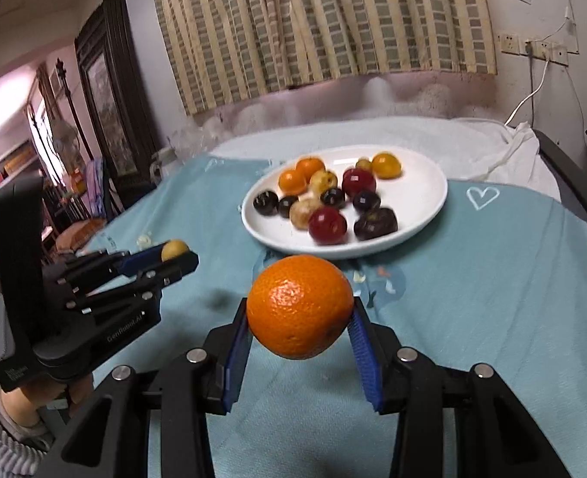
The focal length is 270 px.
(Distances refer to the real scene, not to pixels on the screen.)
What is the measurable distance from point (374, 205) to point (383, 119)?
0.390 m

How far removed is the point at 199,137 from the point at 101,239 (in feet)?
2.906

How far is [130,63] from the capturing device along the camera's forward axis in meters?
1.125

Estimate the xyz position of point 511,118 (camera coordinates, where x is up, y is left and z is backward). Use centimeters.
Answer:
(43.5, -77.8, -64.2)

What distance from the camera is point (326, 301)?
0.098 meters

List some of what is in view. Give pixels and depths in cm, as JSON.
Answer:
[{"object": "plate", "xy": [428, 184], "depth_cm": 29.0}]

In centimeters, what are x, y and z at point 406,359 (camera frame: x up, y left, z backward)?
(-3.8, -3.5, -7.2)

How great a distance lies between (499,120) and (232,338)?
3.886ft

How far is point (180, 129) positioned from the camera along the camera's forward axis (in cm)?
142.8

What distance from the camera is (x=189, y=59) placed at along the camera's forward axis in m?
1.047

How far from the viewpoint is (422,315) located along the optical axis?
0.182m

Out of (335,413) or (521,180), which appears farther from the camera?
(521,180)

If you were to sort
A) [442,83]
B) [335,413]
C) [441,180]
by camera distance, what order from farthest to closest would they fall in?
1. [442,83]
2. [441,180]
3. [335,413]

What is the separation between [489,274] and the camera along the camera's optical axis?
0.575 ft

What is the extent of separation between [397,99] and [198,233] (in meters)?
0.950

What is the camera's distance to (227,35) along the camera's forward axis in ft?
3.112

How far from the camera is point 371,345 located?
0.083m

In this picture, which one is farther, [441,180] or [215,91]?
[215,91]
